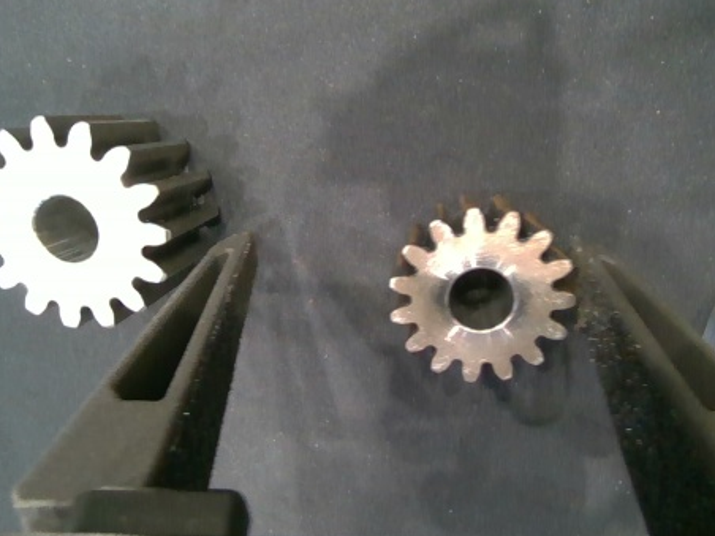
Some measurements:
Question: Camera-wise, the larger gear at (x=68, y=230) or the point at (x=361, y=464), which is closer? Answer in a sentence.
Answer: Of the two, the larger gear at (x=68, y=230) and the point at (x=361, y=464), the one nearest the camera is the larger gear at (x=68, y=230).

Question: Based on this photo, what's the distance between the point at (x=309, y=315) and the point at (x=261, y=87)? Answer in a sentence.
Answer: Between the point at (x=309, y=315) and the point at (x=261, y=87), the distance is 6 cm.

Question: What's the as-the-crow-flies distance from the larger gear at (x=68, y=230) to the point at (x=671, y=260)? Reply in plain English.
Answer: Straight-line distance, the larger gear at (x=68, y=230) to the point at (x=671, y=260): 16 cm.

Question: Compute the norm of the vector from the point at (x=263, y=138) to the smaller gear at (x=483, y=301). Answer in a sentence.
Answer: The actual distance between the point at (x=263, y=138) and the smaller gear at (x=483, y=301) is close to 7 cm.

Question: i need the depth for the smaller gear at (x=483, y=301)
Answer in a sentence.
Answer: The smaller gear at (x=483, y=301) is at a depth of 14 cm.

